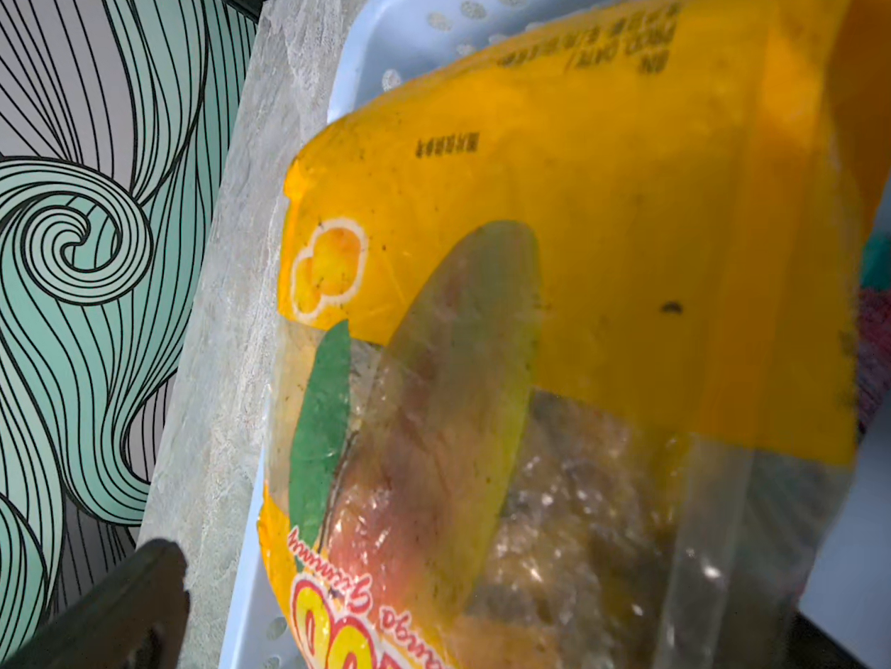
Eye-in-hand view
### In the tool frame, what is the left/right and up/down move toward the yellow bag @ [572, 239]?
right 26mm, up 69mm

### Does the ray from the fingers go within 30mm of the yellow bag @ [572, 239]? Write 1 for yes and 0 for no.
0

